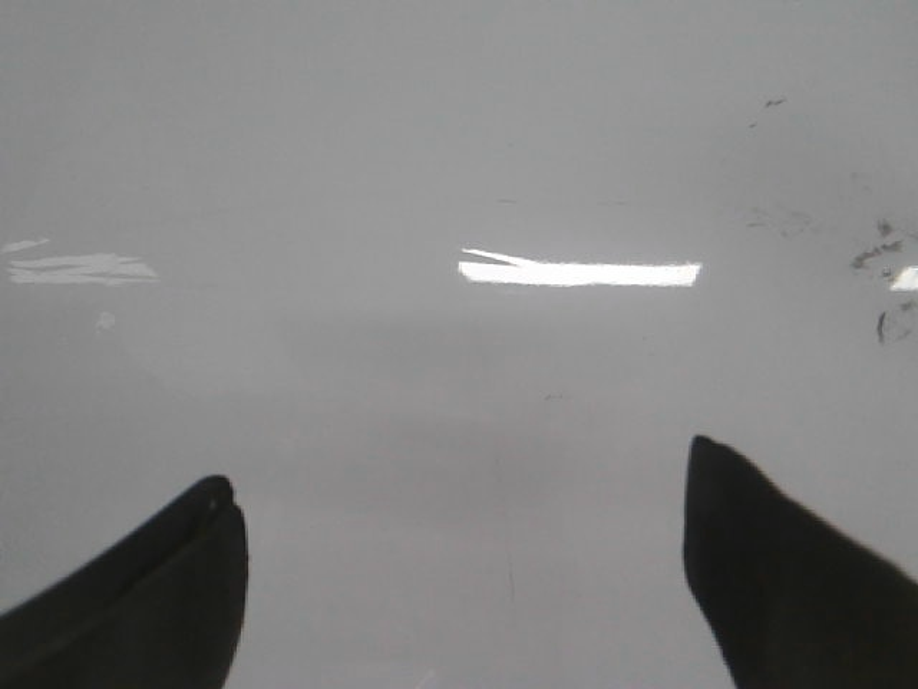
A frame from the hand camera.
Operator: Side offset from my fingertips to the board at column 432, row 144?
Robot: For the board at column 432, row 144: 1.6 centimeters to the left.
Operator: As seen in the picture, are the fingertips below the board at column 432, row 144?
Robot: Yes.
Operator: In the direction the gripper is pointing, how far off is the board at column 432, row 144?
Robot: 27.1 centimeters ahead.
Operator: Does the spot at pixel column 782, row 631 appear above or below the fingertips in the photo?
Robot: In the photo, the spot at pixel column 782, row 631 is below the fingertips.
